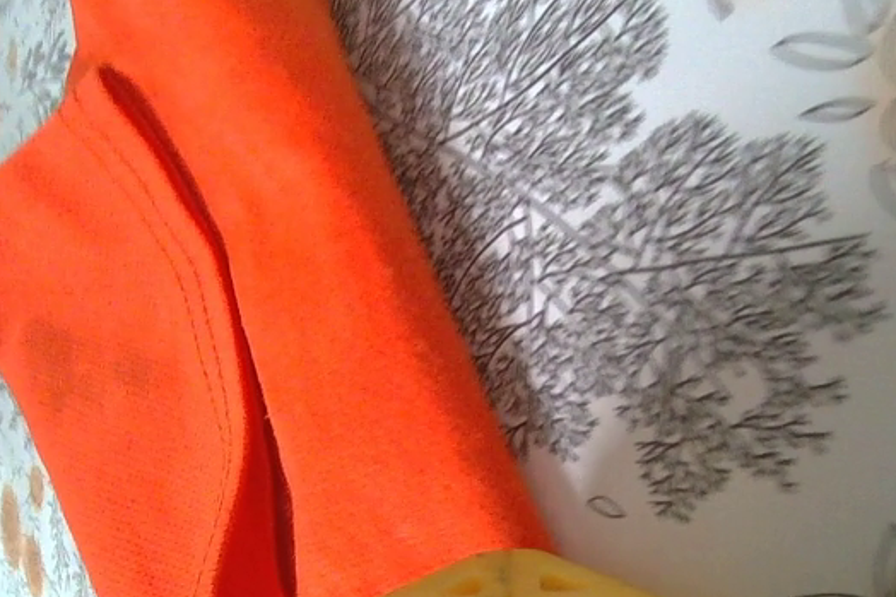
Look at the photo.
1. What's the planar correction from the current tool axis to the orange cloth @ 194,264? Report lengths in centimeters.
Just 6.9 centimetres to the left and 2.2 centimetres up.
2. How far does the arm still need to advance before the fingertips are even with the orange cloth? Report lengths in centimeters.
7.1 centimetres from the fingertips.
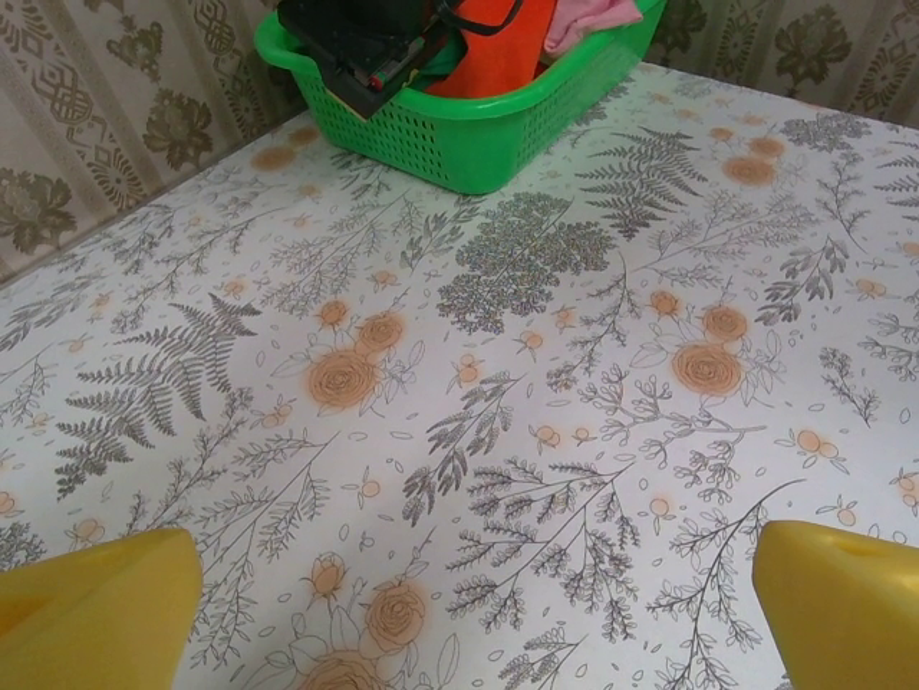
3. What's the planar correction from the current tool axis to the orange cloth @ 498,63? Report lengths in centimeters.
Just 2.1 centimetres to the right and 7.9 centimetres up.
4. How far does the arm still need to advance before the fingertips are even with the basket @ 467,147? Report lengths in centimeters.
35.1 centimetres from the fingertips.
